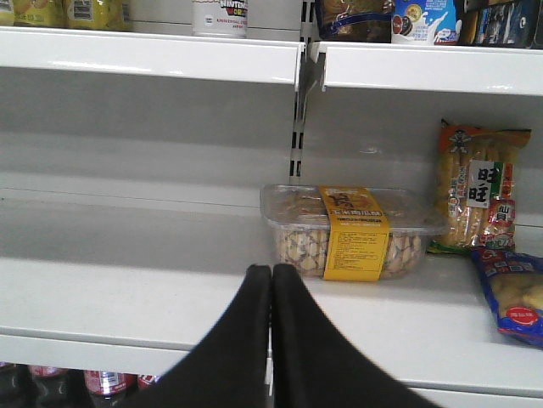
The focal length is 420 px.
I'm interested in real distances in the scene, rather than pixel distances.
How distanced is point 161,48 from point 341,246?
31.4cm

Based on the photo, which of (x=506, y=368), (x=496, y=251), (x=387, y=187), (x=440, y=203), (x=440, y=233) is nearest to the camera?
(x=506, y=368)

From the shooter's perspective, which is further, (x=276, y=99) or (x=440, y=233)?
(x=276, y=99)

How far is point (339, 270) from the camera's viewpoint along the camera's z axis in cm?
53.8

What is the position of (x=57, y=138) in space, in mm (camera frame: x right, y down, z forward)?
(-371, -91, 732)

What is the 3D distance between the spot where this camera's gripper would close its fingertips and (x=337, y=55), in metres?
0.22

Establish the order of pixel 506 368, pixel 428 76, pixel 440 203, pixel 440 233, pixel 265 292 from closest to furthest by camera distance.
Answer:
pixel 265 292 < pixel 428 76 < pixel 506 368 < pixel 440 233 < pixel 440 203

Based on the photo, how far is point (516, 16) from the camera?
13.47 inches

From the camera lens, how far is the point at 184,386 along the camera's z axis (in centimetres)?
6.3

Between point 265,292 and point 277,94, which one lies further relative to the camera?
point 277,94

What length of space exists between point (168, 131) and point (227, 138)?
4.01 inches

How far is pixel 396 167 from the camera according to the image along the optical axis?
27.54 inches

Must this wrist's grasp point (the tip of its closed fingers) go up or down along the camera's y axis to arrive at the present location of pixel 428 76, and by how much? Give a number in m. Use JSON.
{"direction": "up", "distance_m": 0.110}

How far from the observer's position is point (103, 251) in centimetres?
60.8

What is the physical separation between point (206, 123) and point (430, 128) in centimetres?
36.4

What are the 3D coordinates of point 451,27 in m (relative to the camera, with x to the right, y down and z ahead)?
(0.176, -0.160, 0.416)

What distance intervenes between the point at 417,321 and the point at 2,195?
0.73 metres

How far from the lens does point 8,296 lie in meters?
0.49

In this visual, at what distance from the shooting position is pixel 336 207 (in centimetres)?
54.7

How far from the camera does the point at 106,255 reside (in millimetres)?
598

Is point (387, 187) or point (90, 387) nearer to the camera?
point (90, 387)

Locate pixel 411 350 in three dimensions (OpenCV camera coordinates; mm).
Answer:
(143, 164, 435)

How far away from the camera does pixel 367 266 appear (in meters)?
0.54

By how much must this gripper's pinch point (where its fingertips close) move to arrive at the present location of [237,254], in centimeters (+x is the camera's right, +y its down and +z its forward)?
(-5.1, 6.3, 49.5)

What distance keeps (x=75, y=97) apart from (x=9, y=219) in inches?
8.96

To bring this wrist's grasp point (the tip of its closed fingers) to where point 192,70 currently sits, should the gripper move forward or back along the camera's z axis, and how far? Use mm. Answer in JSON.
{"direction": "forward", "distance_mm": 205}

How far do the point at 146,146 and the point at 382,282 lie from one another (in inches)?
17.50
